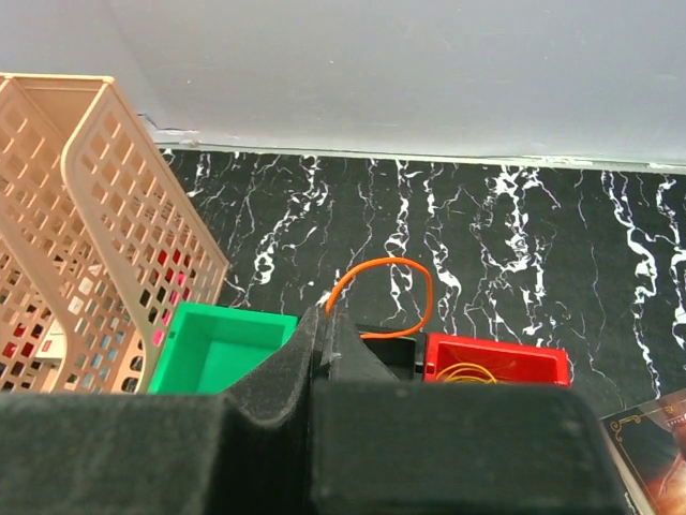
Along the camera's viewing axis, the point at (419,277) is 53.4 centimetres out.
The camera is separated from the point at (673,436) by 41.3 centimetres.
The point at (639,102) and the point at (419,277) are 32.4 centimetres apart.
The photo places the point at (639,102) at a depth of 52.6 centimetres.
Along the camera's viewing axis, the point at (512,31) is 48.0 centimetres out.
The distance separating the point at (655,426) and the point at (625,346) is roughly 8.3 centimetres.
